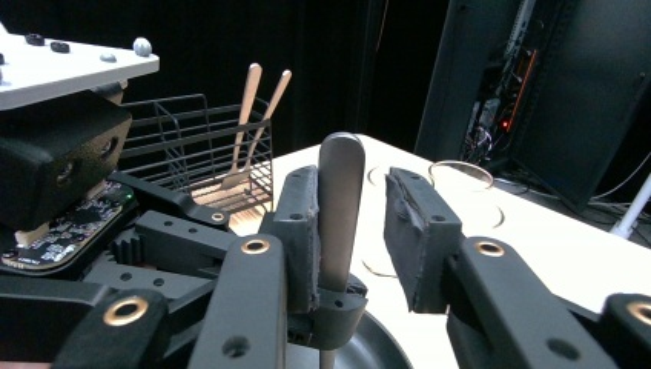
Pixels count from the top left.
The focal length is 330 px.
[request] Camera-to-point at (343,122) range? Report lengths in meters. Tell me briefly.
[reply] Somewhere near 1.60 m.
[request] Camera-to-point at (433,319) range? Report lengths in meters. Tell me briefly.
[reply] Somewhere near 0.31 m.
[request] Camera-to-point at (241,39) range? Report lengths in meters. Tell me briefly.
[reply] Somewhere near 1.09 m.
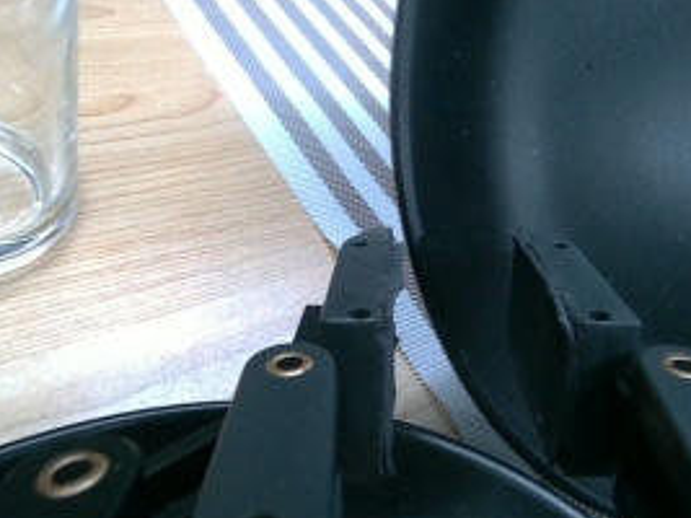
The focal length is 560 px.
[request] Camera-to-point at (55,141) range? Report lengths in meters. Tell me briefly.
[reply] Somewhere near 0.14 m.
[request] Camera-to-point at (143,91) range? Report lengths in meters. Tell me briefly.
[reply] Somewhere near 0.22 m.
[request] Camera-to-point at (32,218) range? Report lengths in meters. Tell me briefly.
[reply] Somewhere near 0.15 m.
